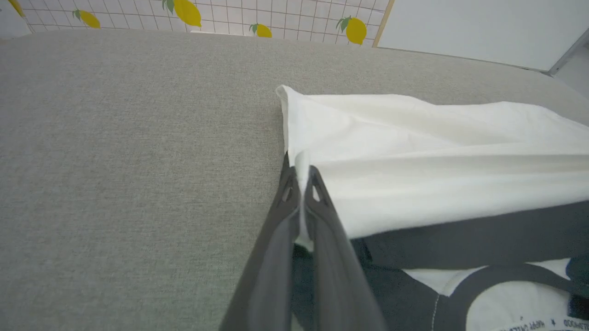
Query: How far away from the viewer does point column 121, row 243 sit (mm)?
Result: Point column 121, row 243 sits about 142 mm away.
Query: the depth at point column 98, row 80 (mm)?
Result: Roughly 238 mm.
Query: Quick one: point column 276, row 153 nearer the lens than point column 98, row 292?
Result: No
